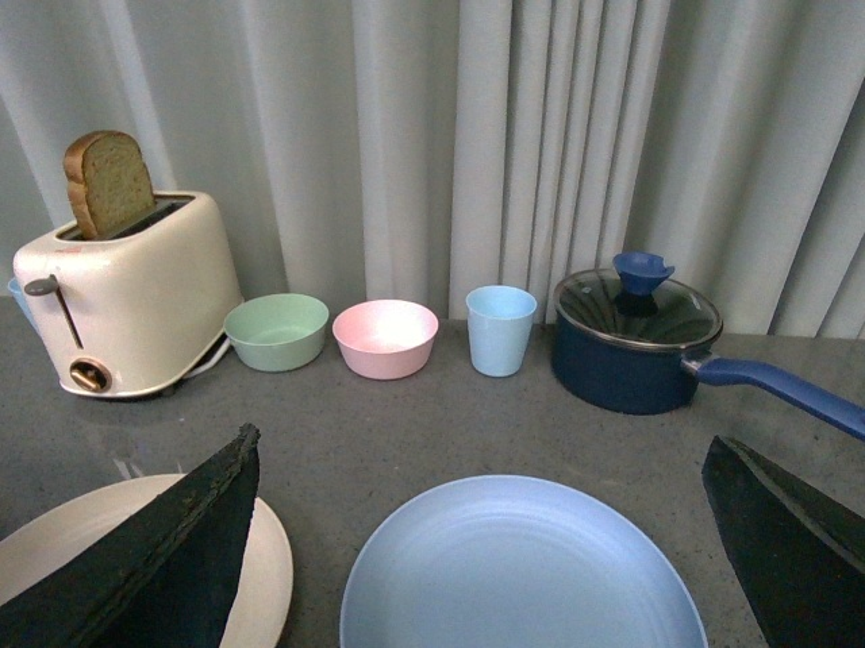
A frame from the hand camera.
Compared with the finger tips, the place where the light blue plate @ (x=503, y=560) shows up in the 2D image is lower.
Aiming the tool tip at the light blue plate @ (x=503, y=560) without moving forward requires 1.7 inches to the right and 10.6 inches down.
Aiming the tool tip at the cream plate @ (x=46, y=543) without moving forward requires 11.2 inches to the left and 9.9 inches down.
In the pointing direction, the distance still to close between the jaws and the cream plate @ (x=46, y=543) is 6.9 inches.
